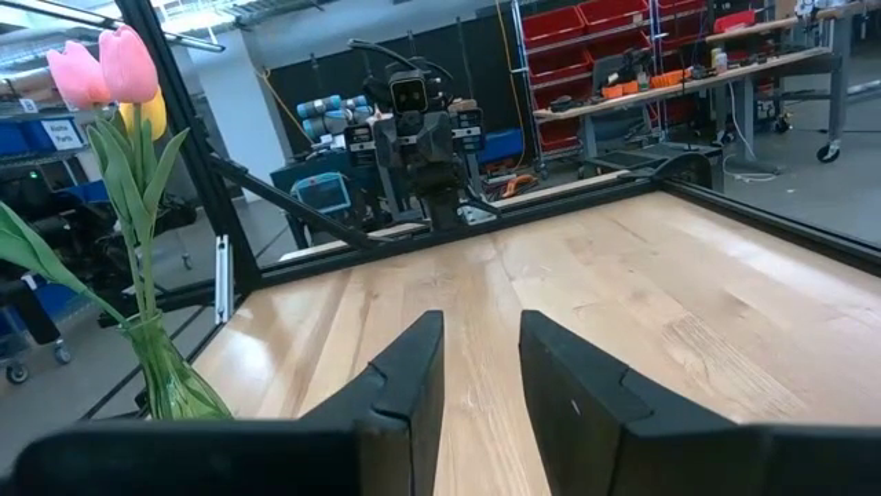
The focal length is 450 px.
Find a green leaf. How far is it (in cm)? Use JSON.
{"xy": [170, 156], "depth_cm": 34.7}
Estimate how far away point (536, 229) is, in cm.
72.7
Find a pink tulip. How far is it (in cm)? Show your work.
Position in the image: (127, 62)
Opposite edges: (104, 74), (150, 58)
Size in the image = sqrt((150 - 104)^2 + (74 - 58)^2) = 49 px
Real size: about 3.3 cm
Distance from the camera = focal length * real size / size in the image = 450 * 3.3 / 49 = 30.3 cm
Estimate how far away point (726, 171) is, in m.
3.446
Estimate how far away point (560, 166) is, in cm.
435.7
